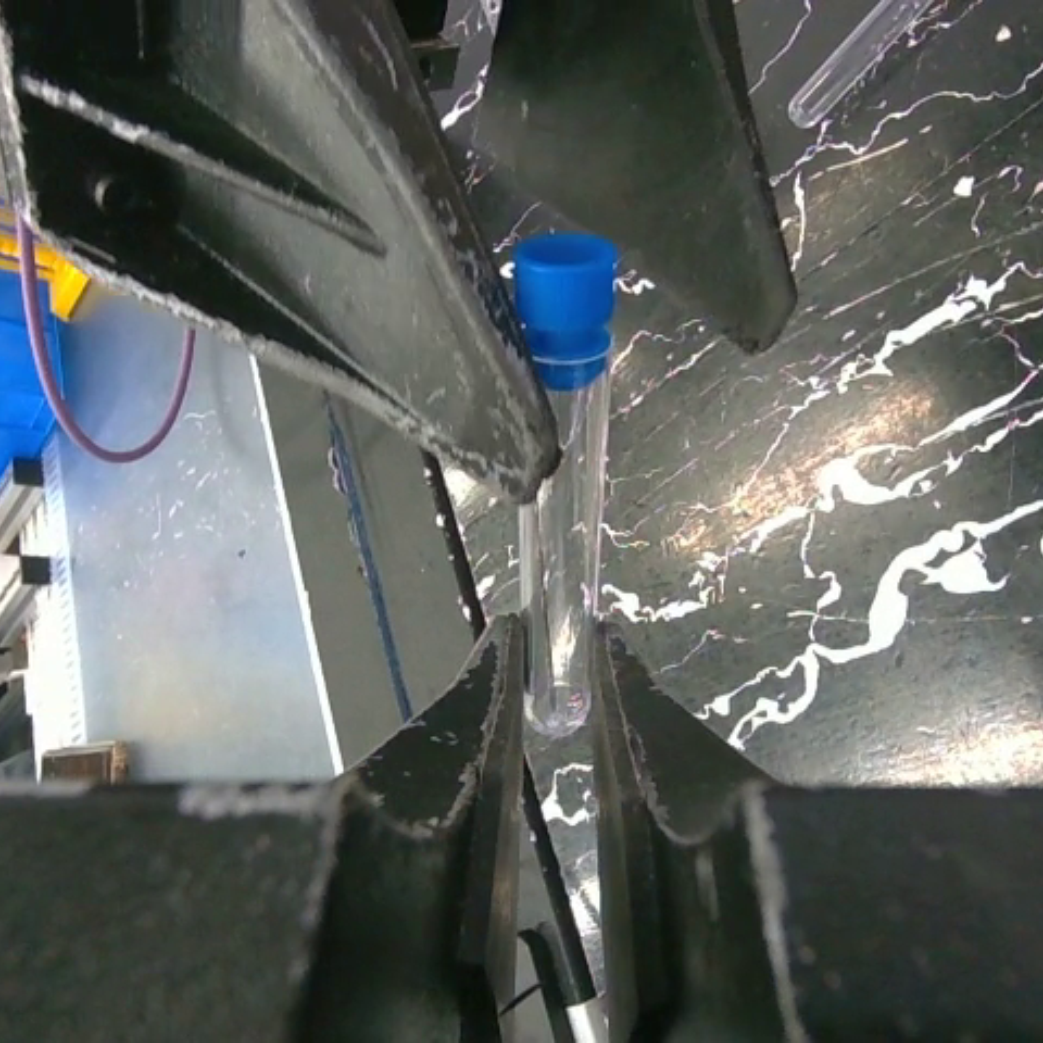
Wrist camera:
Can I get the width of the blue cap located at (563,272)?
0.4 inches
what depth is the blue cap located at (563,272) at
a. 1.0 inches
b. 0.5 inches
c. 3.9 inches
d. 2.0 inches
c
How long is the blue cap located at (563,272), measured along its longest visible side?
0.8 inches
